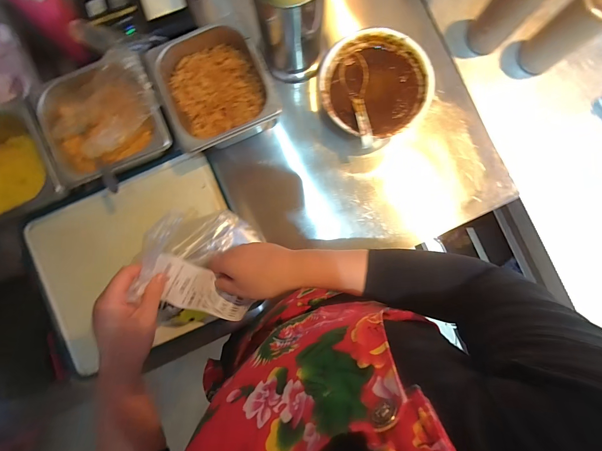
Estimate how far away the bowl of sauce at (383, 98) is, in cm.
50.7
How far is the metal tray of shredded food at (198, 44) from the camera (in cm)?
49.5
